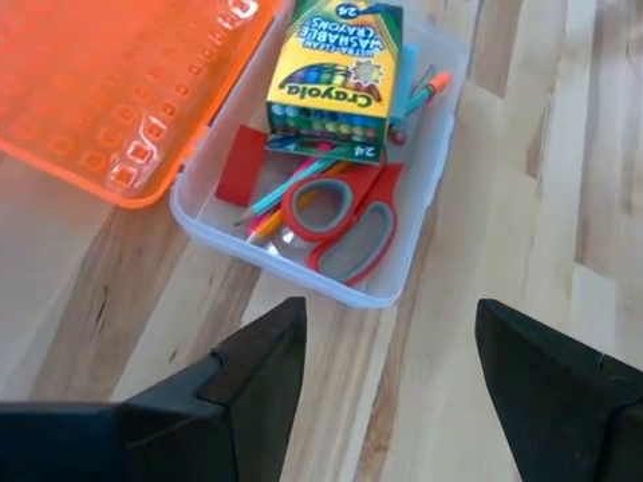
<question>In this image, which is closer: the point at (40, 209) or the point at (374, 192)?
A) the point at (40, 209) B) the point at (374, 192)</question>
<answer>A)</answer>
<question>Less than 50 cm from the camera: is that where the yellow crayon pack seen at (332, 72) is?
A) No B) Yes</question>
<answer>B)</answer>
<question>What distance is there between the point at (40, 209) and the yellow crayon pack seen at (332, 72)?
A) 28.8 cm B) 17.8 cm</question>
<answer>B)</answer>
